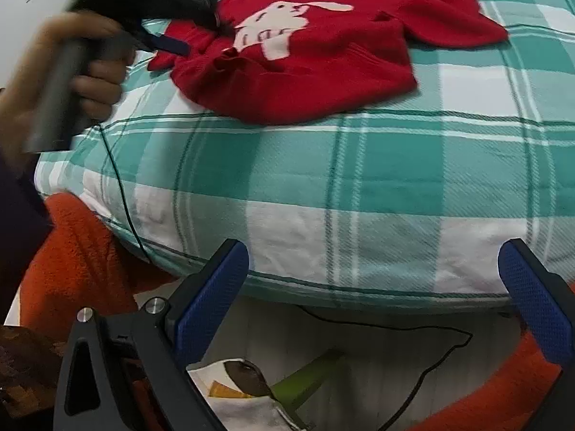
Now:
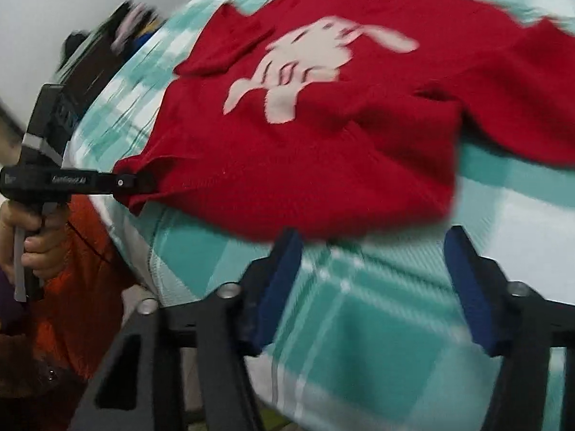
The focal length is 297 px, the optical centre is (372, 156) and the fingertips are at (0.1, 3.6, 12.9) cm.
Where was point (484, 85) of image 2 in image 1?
[411, 14]
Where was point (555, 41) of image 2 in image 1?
out of view
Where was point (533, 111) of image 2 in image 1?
[447, 22]
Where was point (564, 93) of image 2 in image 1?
[466, 12]
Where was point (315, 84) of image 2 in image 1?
[298, 31]
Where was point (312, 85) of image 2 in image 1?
[296, 31]
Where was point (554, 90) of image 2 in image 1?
[459, 11]
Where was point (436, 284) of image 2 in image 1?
[421, 113]
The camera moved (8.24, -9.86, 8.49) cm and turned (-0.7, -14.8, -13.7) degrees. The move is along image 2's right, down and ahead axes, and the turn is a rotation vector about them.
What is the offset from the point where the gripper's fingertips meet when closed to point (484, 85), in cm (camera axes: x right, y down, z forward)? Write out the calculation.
Match in image 1: (411, 14)
Lens distortion: too large to triangulate
Depth by eye ≈ 22.6 cm
Right of the camera ≈ 9.1 cm
Down from the camera ≈ -5.8 cm
Offset = (right, down, depth) - fingertips = (9.1, -5.8, 22.6) - (0.1, 3.6, 12.9) = (9.0, -9.4, 9.7) cm
Would the fingertips close on that exact spot? no
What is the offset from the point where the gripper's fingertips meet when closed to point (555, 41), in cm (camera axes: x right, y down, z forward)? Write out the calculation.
Match in image 1: out of view, so can't triangulate
Depth by eye ≈ 22.8 cm
Right of the camera ≈ 17.4 cm
Down from the camera ≈ -11.0 cm
Offset = (right, down, depth) - fingertips = (17.4, -11.0, 22.8) - (0.1, 3.6, 12.9) = (17.3, -14.6, 9.9) cm
Would the fingertips close on that exact spot? no
